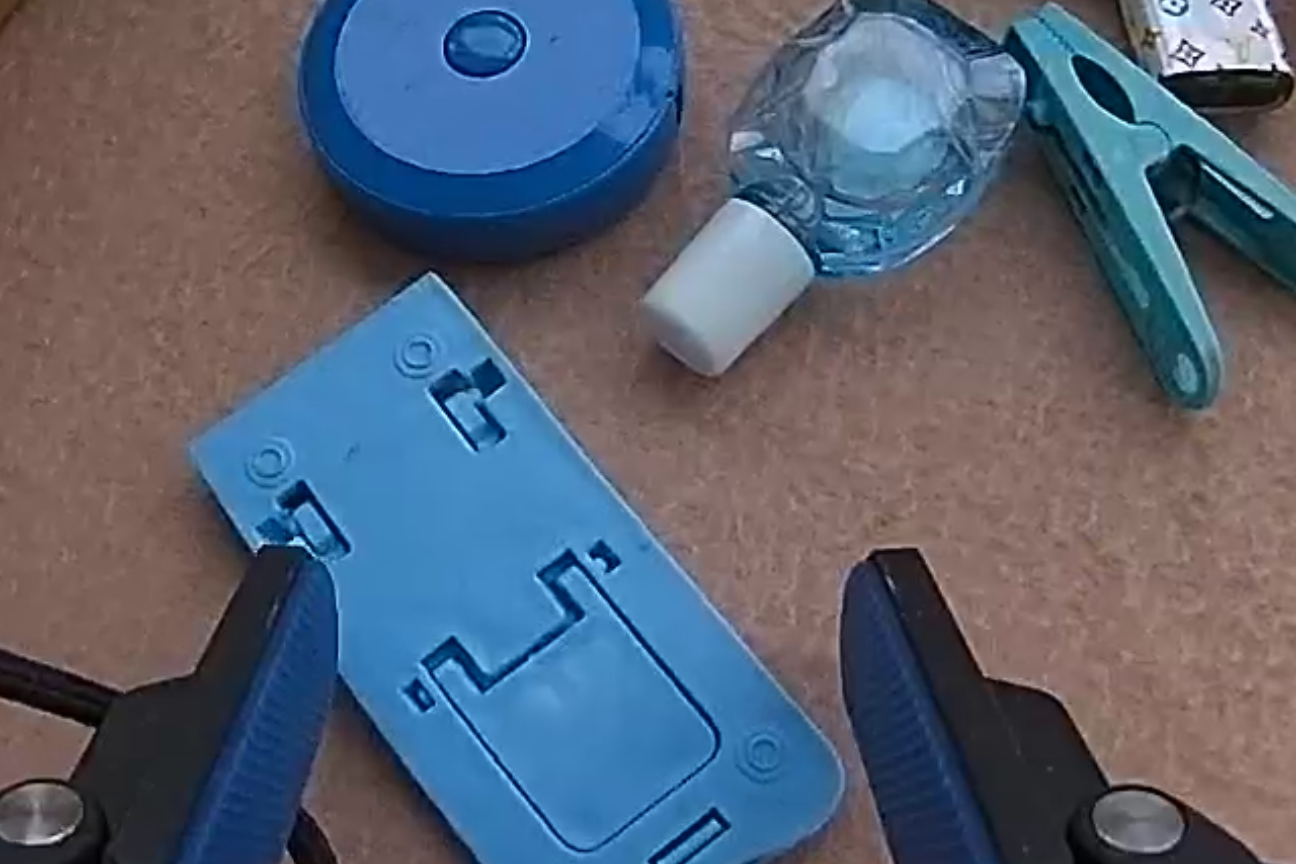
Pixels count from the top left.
Say the depth of the small blue bottle located at <875, 132>.
14 cm
1 cm of clearance, enough for the small blue bottle located at <875, 132>? Reply YES or NO.
NO
Give me the direct distance from the teal clip located at <1135, 158> to the small blue bottle located at <875, 132>.
3 cm
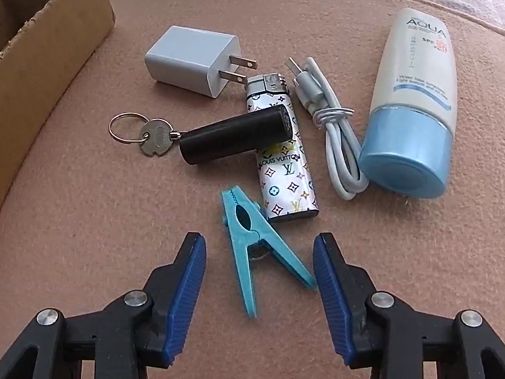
Say the depth of the patterned lighter located at <285, 180>.
13 cm
Give me the direct distance from the black cylinder located at <269, 126> to the teal clothespin located at <250, 229>.
4 cm
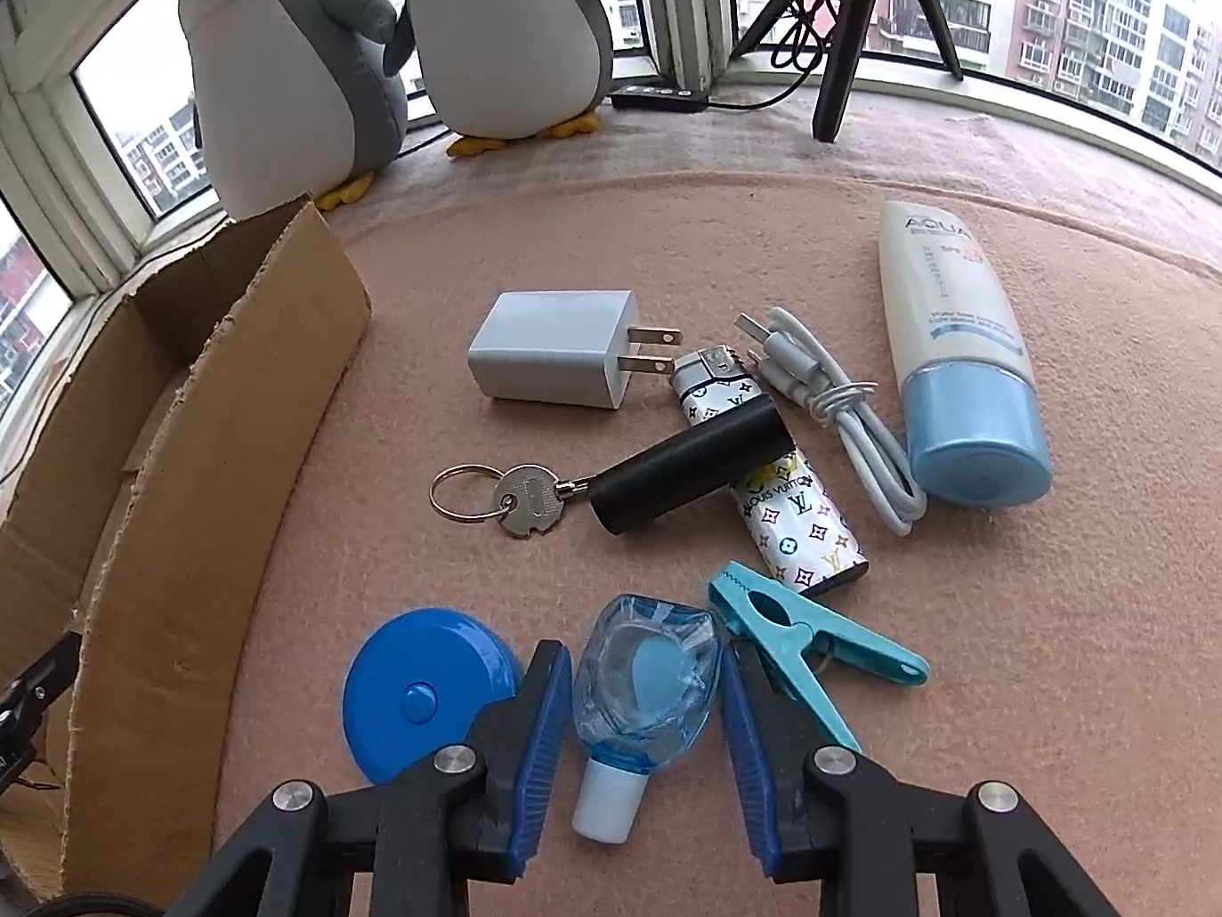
Say the depth of the patterned lighter located at <806, 544>.
13 cm
Give me the direct distance from the teal clothespin located at <786, 625> to the patterned lighter located at <806, 544>.
2 cm
